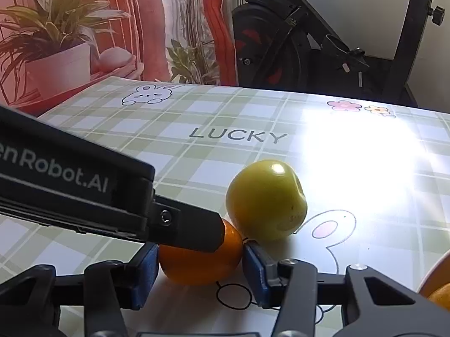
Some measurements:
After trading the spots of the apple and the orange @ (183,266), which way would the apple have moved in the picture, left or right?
left
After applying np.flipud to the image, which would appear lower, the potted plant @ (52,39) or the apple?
the potted plant
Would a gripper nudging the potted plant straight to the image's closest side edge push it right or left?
left
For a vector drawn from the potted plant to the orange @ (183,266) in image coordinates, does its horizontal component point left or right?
right
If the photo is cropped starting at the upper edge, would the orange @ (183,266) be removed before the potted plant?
no
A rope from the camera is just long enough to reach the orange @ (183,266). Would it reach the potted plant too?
no
